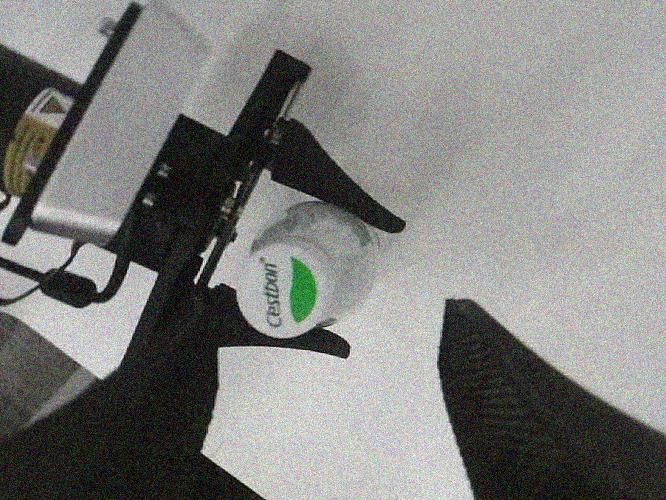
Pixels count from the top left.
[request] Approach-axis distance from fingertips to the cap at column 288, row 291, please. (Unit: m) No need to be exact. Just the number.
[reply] 0.04
